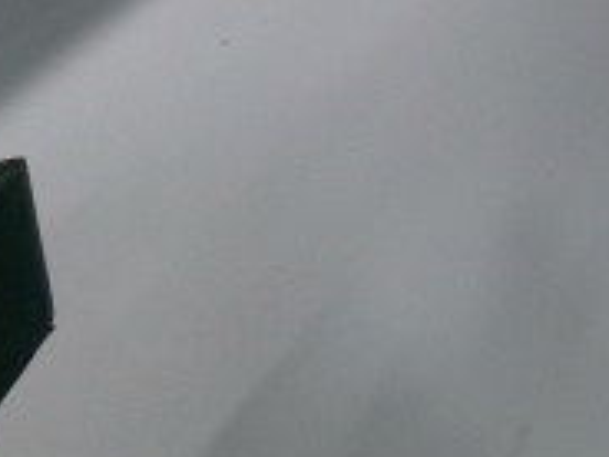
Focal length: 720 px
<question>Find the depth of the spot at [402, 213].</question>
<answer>16.0cm</answer>
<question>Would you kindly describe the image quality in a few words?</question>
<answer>Blurry, dim and low in detail</answer>
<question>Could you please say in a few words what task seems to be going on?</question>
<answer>No clear task visible</answer>
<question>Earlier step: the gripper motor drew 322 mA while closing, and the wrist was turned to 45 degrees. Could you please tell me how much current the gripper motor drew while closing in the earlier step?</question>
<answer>The gripper motor drew 322 mA while closing.</answer>
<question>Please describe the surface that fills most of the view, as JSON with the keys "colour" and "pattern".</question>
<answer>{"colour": "light grey", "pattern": "plain"}</answer>
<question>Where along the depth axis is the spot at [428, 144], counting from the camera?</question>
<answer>17.0cm</answer>
